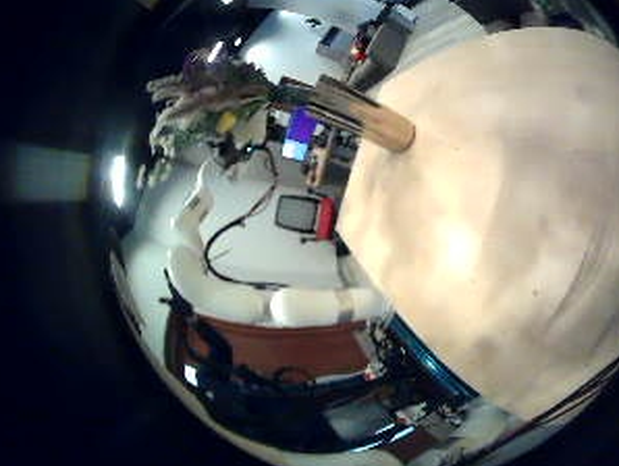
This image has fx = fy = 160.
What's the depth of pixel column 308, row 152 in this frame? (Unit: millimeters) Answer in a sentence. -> Pixel column 308, row 152 has a depth from the camera of 2088 millimeters.
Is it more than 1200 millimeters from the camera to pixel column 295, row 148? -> yes
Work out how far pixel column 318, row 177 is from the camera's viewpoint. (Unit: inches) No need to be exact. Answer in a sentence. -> The z-distance from the camera to pixel column 318, row 177 is 51 inches.
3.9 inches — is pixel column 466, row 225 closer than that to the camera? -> no
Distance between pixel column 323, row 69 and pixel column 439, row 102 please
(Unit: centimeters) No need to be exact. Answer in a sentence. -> Taking depth into account, pixel column 323, row 69 and pixel column 439, row 102 are 428 centimeters apart.
